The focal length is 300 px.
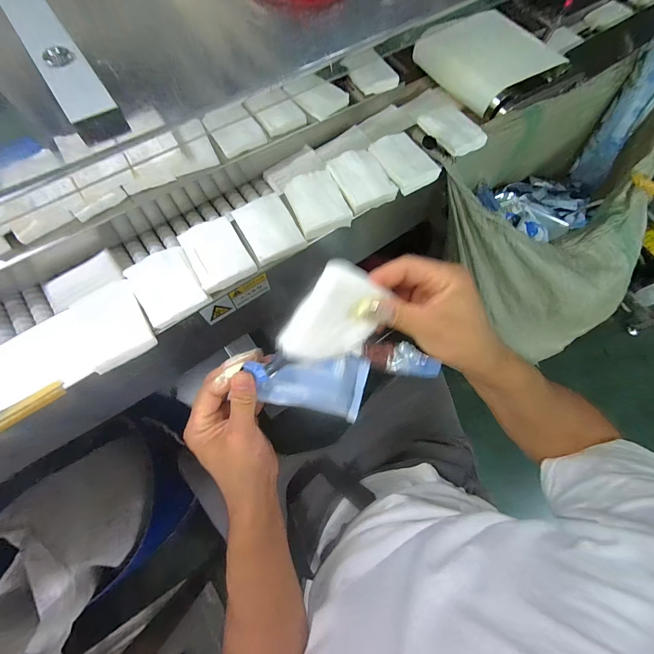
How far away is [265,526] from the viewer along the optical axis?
291 mm

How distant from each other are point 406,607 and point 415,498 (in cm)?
18.5

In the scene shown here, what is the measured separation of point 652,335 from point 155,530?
6.879 feet

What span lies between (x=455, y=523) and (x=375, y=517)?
123 millimetres

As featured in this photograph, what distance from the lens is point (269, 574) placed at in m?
0.29

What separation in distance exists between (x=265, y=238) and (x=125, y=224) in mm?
280

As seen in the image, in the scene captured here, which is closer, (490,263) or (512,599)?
(512,599)

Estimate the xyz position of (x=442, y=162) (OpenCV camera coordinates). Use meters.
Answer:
(0.190, -0.271, 0.499)

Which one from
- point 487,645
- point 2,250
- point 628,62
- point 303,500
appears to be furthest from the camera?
point 628,62

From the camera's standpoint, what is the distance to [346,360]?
1.042ft

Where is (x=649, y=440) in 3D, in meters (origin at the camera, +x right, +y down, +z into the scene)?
(1.597, 0.560, 1.499)

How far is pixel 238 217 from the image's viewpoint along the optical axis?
42.4cm

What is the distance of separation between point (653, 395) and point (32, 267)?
2.25 m

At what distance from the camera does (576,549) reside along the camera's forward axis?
0.749 ft

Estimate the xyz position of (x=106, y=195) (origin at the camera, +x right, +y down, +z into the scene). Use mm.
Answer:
(-319, -190, 437)

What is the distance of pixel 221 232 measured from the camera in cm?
41.7

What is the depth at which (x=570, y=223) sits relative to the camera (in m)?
0.75

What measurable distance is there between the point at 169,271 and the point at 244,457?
0.847 ft

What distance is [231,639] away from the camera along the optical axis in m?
0.29

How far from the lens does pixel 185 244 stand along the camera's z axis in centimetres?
41.0

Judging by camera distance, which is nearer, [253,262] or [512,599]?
[512,599]

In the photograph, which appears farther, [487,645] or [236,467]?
[236,467]

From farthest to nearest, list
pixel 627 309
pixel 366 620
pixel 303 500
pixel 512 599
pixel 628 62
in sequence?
pixel 627 309 > pixel 628 62 > pixel 303 500 > pixel 366 620 > pixel 512 599
